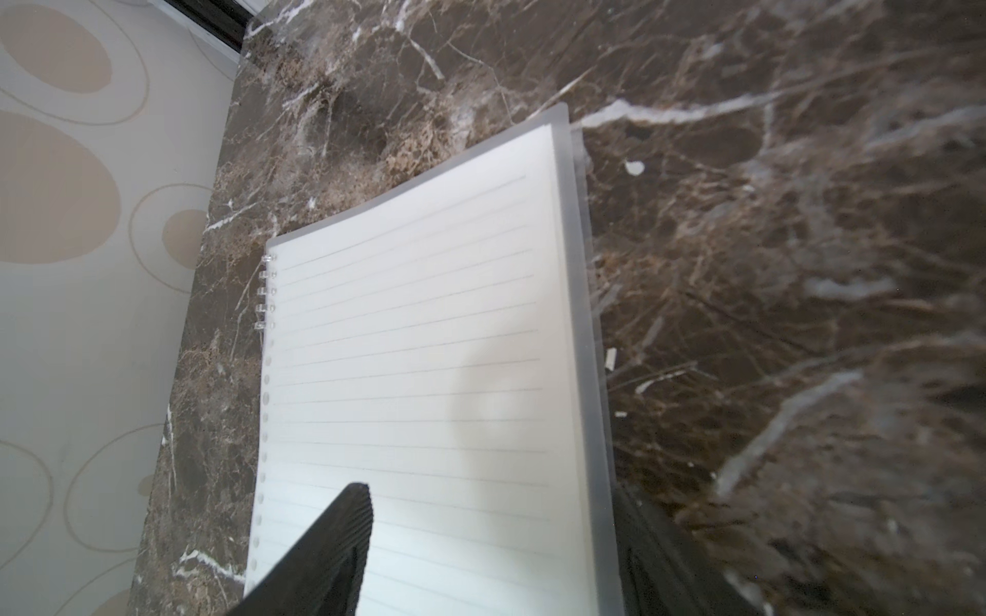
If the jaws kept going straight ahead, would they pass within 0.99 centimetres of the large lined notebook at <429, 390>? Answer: no
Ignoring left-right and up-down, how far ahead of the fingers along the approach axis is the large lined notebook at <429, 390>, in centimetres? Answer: About 4.8 centimetres along the axis.
